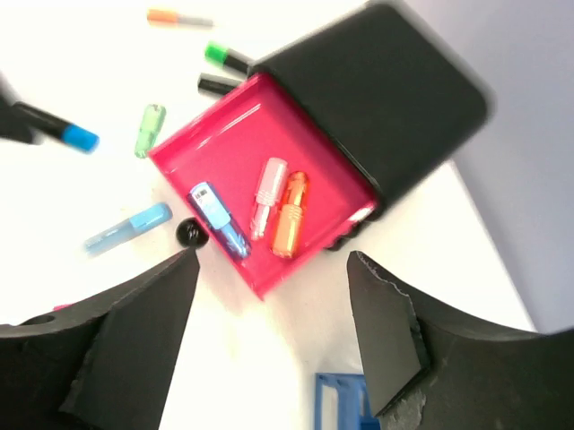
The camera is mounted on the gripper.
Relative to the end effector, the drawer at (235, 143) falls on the left.
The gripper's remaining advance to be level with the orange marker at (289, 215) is 14 cm.
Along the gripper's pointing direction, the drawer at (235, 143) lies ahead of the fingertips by 22 cm.
